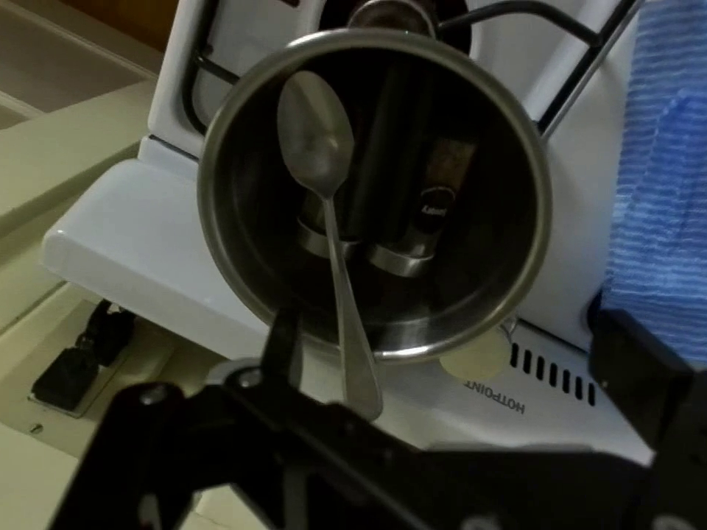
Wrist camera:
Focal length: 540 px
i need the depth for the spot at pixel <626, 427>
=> 0.390m
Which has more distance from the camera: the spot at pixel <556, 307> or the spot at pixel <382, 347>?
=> the spot at pixel <556, 307>
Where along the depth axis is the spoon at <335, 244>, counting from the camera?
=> 0.295m
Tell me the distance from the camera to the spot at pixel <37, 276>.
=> 0.410m
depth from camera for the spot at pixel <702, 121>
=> 0.320m
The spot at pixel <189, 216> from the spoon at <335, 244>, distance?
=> 0.124m
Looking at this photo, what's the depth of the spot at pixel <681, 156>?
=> 0.330m
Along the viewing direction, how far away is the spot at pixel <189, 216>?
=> 0.363m
